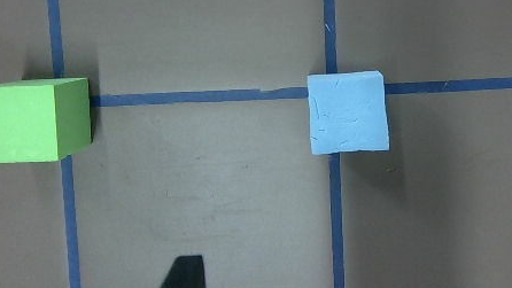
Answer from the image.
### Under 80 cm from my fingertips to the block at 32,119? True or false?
True

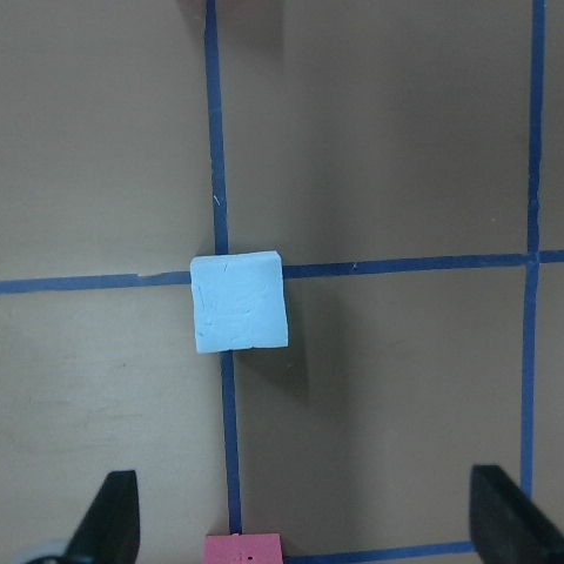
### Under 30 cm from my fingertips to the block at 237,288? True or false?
True

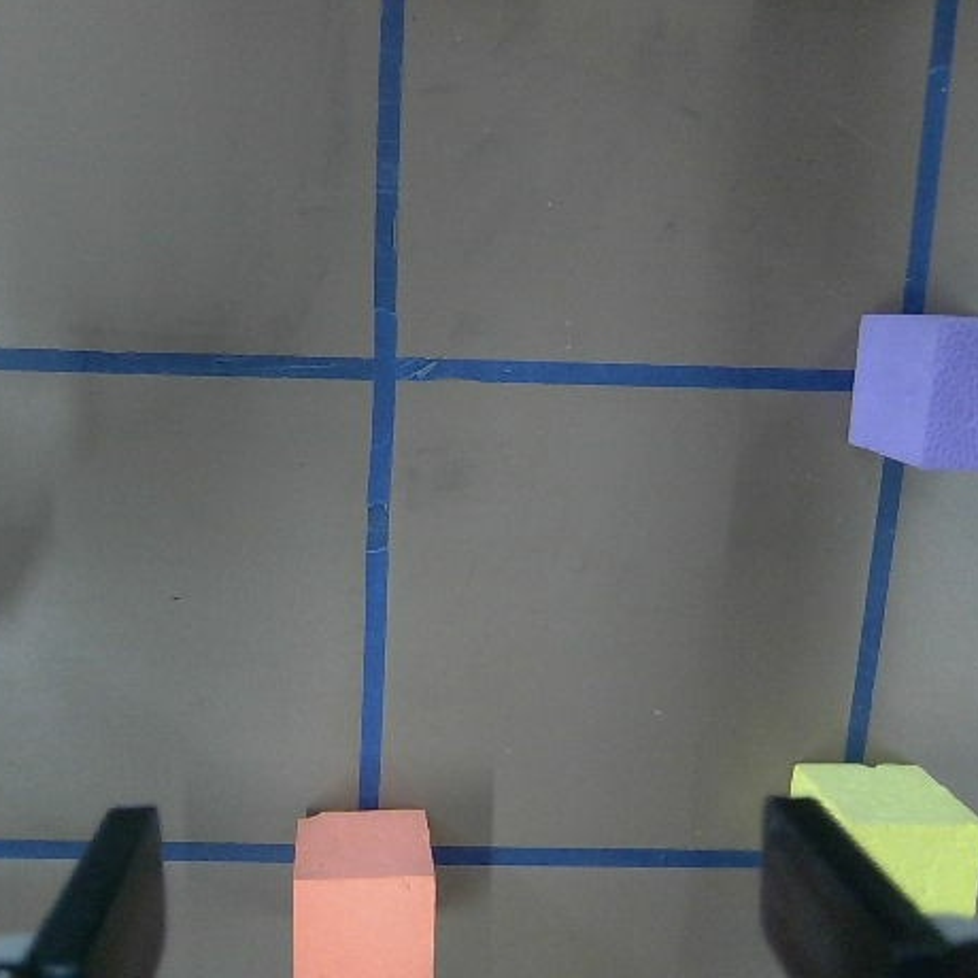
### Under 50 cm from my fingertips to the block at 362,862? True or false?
True

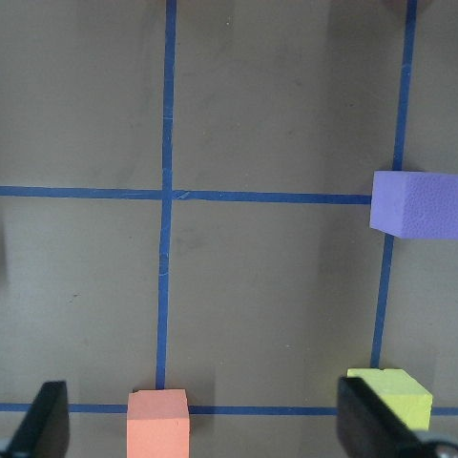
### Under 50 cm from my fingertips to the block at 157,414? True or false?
True

